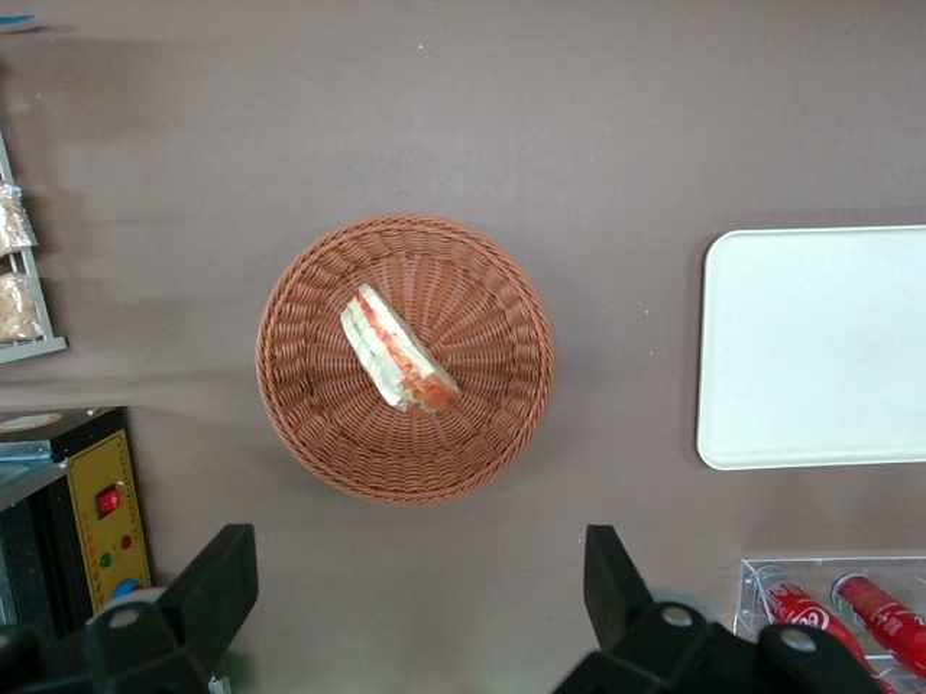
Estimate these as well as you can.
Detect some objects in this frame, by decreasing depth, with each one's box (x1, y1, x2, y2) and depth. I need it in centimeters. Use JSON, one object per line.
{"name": "clear plastic bin", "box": [734, 557, 926, 694], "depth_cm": 66.3}
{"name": "white rectangular tray", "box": [697, 226, 926, 470], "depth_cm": 61.2}
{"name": "brown wicker basket", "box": [258, 214, 554, 505], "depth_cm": 58.8}
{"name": "red soda bottle", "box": [832, 574, 926, 678], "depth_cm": 58.7}
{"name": "gray metal rack", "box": [0, 133, 67, 363], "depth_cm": 55.9}
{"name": "plastic-wrapped bread", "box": [0, 273, 43, 343], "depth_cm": 55.2}
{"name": "black and yellow machine", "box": [0, 408, 150, 639], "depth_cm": 50.8}
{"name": "plastic-wrapped bread", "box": [341, 285, 462, 415], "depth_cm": 48.5}

